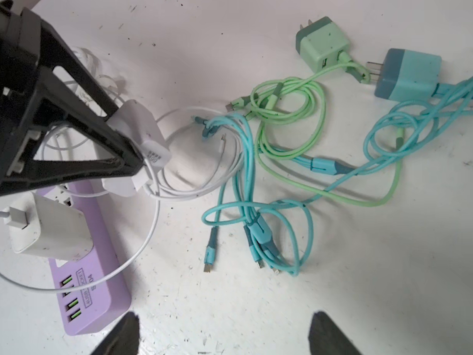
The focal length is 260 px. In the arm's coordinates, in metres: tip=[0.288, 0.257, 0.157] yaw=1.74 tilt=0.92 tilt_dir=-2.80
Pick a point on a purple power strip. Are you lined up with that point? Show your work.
Purple power strip: pixel (104, 302)
Going straight down, the gripper lands at: (260, 313)
Offset right in the image ≈ -0.132 m
Offset up in the image ≈ 0.008 m
Image right, in the arm's axes = (cos(yaw), sin(yaw)) = (cos(1.74), sin(1.74)) = (-0.168, 0.986)
Image up, in the arm's axes = (-sin(yaw), cos(yaw)) = (-0.986, -0.168)
Move = offset right * image right + offset up * image up = -0.132 * (-0.168, 0.986) + 0.008 * (-0.986, -0.168) = (0.014, -0.131) m
Goal = tip + move = (0.288, 0.257) + (0.014, -0.131) = (0.302, 0.126) m
Distance to move = sqrt(0.014^2 + (-0.131)^2) = 0.132 m
Lined up (within 0.02 m)? 0.132 >= 0.02, so no
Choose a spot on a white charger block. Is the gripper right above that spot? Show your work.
White charger block: pixel (55, 235)
Going straight down, the gripper lands at: (260, 313)
Offset right in the image ≈ -0.155 m
Offset up in the image ≈ 0.055 m
Image right, in the arm's axes = (cos(yaw), sin(yaw)) = (cos(1.74), sin(1.74)) = (-0.168, 0.986)
Image up, in the arm's axes = (-sin(yaw), cos(yaw)) = (-0.986, -0.168)
Move = offset right * image right + offset up * image up = -0.155 * (-0.168, 0.986) + 0.055 * (-0.986, -0.168) = (-0.028, -0.162) m
Goal = tip + move = (0.288, 0.257) + (-0.028, -0.162) = (0.260, 0.095) m
Distance to move = sqrt((-0.028)^2 + (-0.162)^2) = 0.164 m
Lined up (within 0.02 m)? 0.164 >= 0.02, so no
